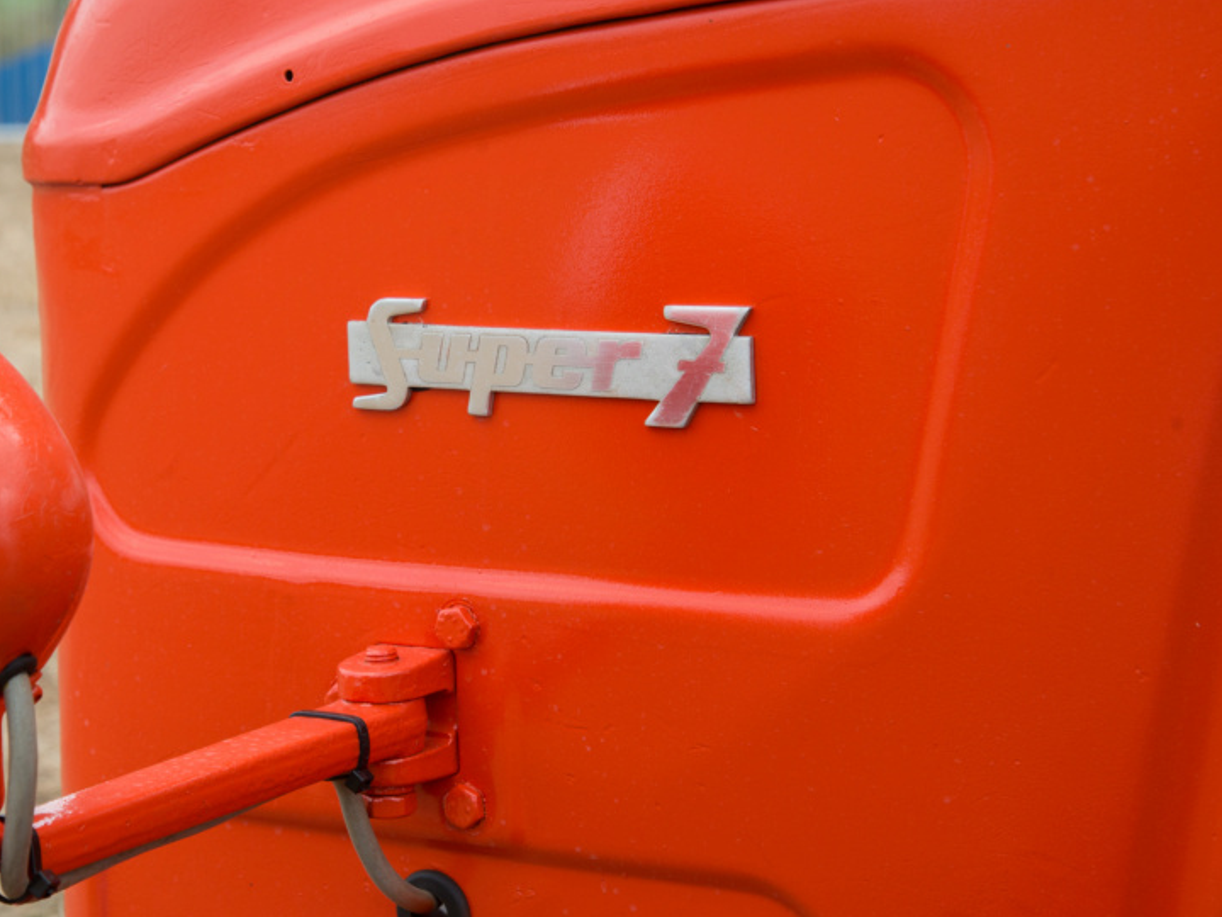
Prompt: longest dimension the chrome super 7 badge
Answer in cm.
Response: 15.1

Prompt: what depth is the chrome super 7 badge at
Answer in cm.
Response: 91.4

